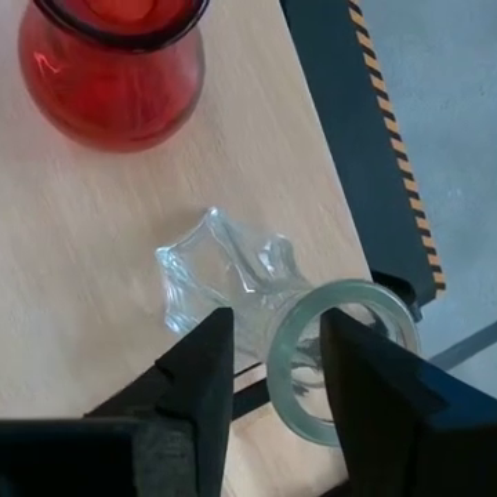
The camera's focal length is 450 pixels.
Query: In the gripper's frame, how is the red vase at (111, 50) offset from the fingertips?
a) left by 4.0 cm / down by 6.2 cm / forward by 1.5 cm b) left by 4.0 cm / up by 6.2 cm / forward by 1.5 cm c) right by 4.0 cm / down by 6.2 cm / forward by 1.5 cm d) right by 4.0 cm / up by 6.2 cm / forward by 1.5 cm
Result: b
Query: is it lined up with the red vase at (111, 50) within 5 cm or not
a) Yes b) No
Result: b
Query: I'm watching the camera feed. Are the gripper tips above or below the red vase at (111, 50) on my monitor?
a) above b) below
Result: b
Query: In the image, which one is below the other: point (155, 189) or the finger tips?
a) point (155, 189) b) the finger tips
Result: b
